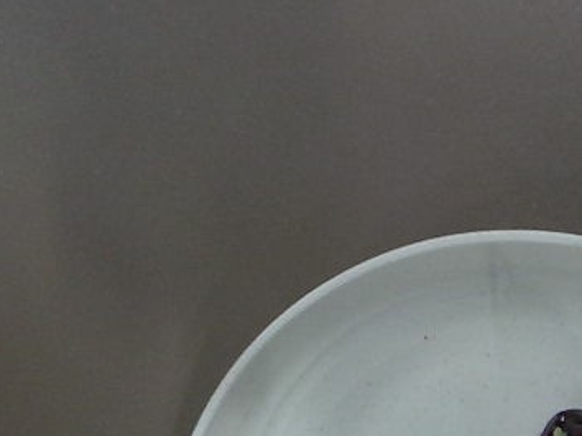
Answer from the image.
closer to camera: point column 132, row 120 or point column 507, row 97?

point column 507, row 97

Find the distance between point column 158, row 254 and the camera.

0.259 meters

Is point column 466, row 73 further away from the camera than point column 28, row 252? (Y/N)

N

If you measured straight from point column 158, row 254 to point column 466, row 73 with a ruler, what would you get?

0.116 meters

How far is point column 50, row 101 from me, looking through this camera?

0.274 meters

